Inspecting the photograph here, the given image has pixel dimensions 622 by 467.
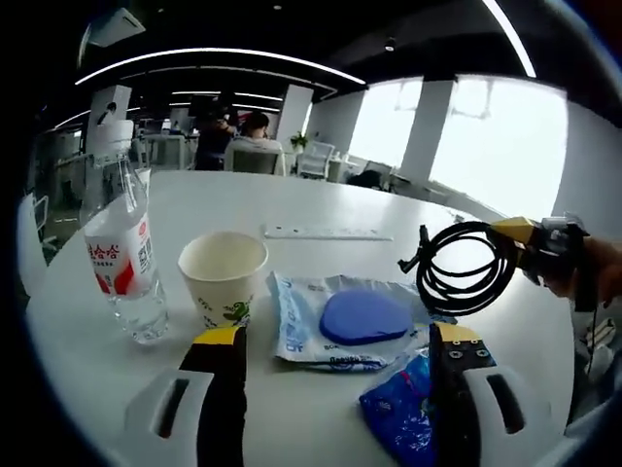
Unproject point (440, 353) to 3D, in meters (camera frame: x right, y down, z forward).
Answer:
(0.046, 0.048, 0.068)

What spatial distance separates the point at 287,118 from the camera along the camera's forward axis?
465.0 cm

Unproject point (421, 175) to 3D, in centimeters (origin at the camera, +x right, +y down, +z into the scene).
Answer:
(128.8, -91.5, 265.9)

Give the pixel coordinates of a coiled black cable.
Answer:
(457, 268)

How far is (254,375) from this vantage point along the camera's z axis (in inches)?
5.19

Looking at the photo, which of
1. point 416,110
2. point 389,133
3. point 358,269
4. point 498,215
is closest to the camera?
point 358,269

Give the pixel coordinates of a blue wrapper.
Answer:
(403, 418)

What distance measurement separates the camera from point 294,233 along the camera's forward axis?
15.14 inches

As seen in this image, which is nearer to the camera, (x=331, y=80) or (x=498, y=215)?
(x=498, y=215)

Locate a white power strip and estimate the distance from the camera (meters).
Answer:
(328, 233), 0.422 meters

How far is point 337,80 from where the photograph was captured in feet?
13.231

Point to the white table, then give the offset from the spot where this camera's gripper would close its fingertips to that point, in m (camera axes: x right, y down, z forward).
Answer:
(340, 204), offset (0.031, -0.159, 0.516)

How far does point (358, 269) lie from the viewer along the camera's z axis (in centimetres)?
31.9

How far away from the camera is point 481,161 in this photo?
1858mm

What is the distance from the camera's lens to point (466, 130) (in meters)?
1.959

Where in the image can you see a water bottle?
(119, 255)

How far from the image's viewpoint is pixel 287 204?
525 mm

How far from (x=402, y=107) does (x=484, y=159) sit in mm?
1824

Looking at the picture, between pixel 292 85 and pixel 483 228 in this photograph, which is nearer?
pixel 483 228

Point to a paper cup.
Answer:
[223,276]

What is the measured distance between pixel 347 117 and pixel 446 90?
266.7 cm

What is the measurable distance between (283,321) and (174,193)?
1.658ft

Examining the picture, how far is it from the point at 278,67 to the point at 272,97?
3.994 ft
